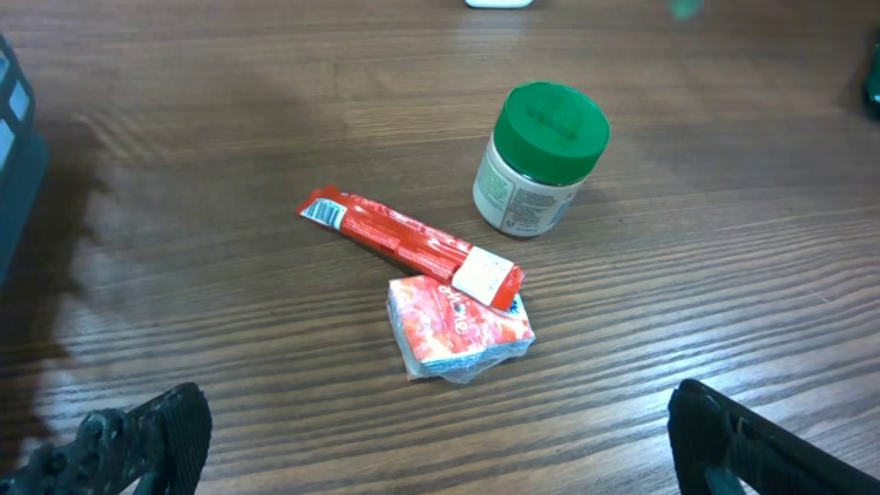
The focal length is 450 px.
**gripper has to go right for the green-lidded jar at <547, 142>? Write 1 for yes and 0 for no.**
1

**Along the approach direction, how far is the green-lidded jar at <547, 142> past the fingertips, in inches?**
About 7.1 inches.

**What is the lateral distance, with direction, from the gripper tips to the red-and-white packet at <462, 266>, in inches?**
0.5 inches to the right.

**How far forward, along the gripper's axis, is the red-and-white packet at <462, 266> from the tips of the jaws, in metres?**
About 0.151 metres.

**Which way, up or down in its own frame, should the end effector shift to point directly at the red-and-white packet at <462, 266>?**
Down.

